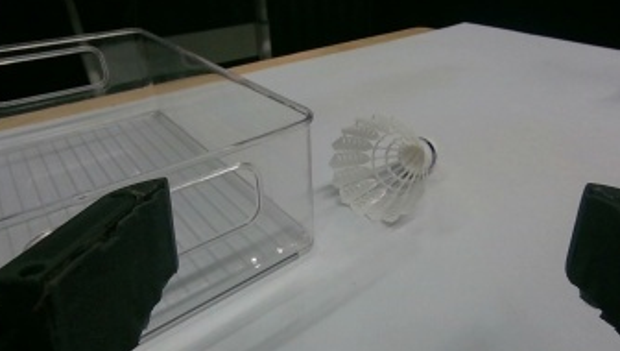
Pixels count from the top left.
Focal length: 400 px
Euclidean the surface at (325, 289)–the surface at (421, 111) - 239 millimetres
the surface at (373, 183) z-depth - 269 millimetres
estimated depth of the surface at (541, 302) - 183 millimetres
the surface at (536, 161) z-depth - 296 millimetres
depth of the surface at (421, 111) - 380 millimetres
distance from camera to the surface at (321, 159) - 306 millimetres
